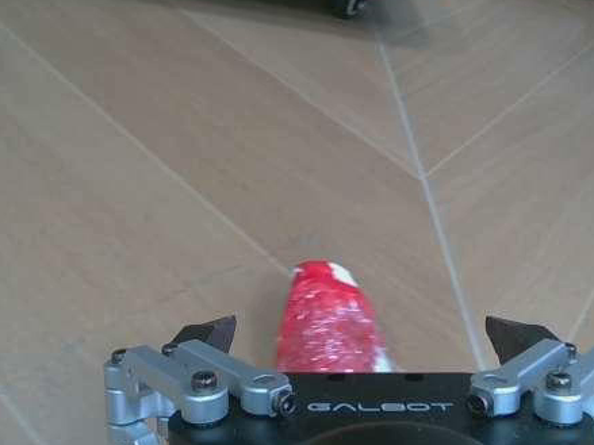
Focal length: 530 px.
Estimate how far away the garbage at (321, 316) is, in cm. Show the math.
Physical span ≈ 4.6 cm
Edges: (282, 316), (375, 316)
Apparent span = 375 - 282 = 93 px
Depth = focal length × physical span / apparent span = 530 × 4.6 / 93 = 26.2 cm
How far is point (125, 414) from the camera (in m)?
0.150
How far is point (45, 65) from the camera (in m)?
0.388
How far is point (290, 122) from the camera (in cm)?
42.2
